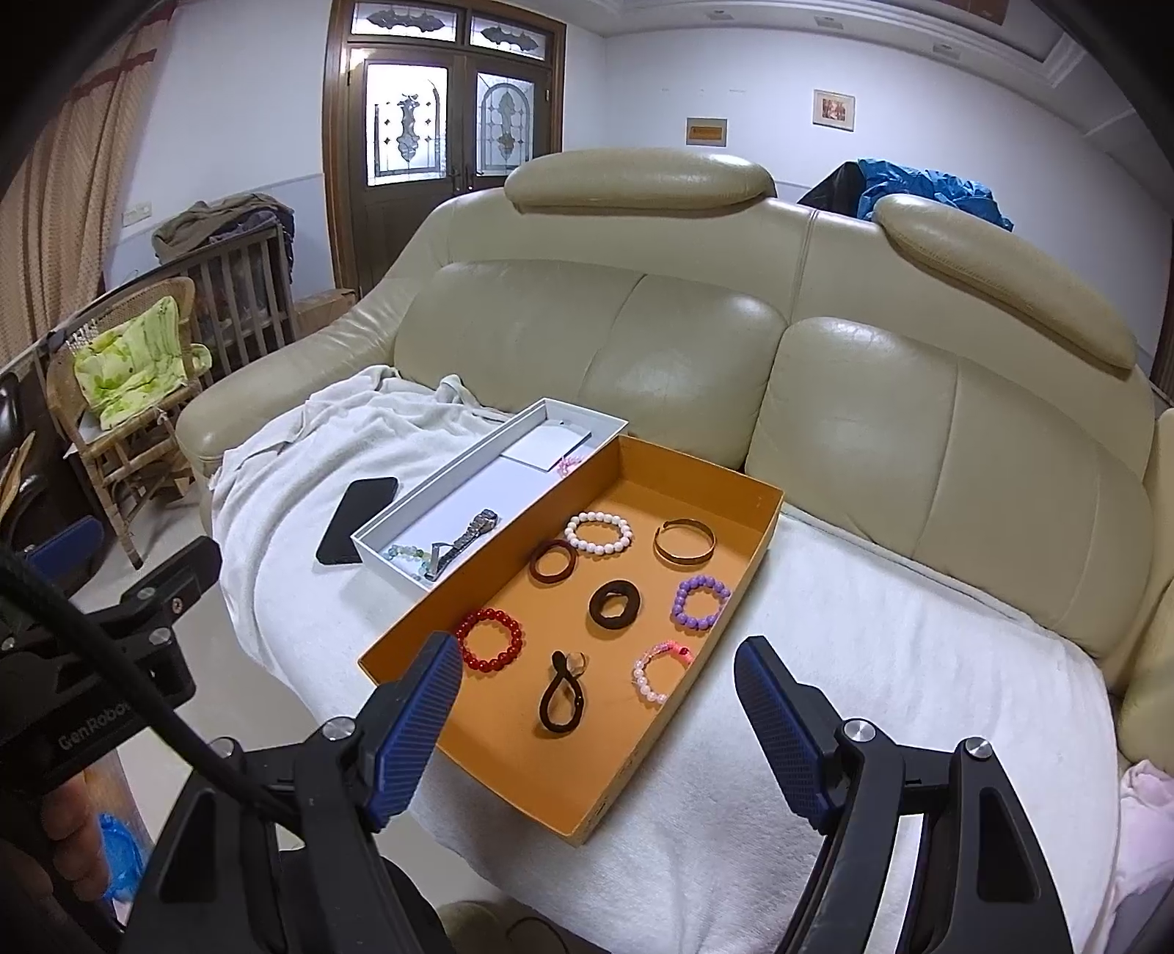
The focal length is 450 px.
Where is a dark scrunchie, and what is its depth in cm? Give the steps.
Location: (613, 602)
Edge pixels: (591, 597), (638, 611)
Size in pixels = √((638 - 591)² + (611 - 597)²) = 49 px
Physical size ≈ 4.3 cm
Depth = focal length × physical size / size in pixels = 450 × 4.3 / 49 = 39.5 cm
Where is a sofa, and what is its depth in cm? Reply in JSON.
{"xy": [733, 353], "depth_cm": 56.2}
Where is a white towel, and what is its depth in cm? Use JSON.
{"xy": [843, 660], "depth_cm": 34.3}
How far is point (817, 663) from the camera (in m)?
0.343
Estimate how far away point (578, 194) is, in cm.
67.5
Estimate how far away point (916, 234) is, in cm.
43.1
